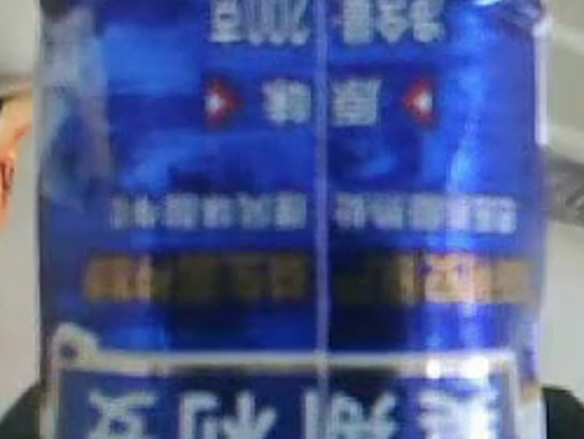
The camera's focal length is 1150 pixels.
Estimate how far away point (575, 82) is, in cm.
19.3
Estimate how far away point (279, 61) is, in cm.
8.8
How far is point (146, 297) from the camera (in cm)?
8.5
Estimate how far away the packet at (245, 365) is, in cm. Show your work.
True size ≈ 3.8 cm
Endpoints: (42, 368), (532, 361)
Size in pixels = sqrt((532 - 42)^2 + (368 - 361)^2) = 490 px
Distance = focal length * true size / size in pixels = 1150 * 3.8 / 490 = 8.9 cm
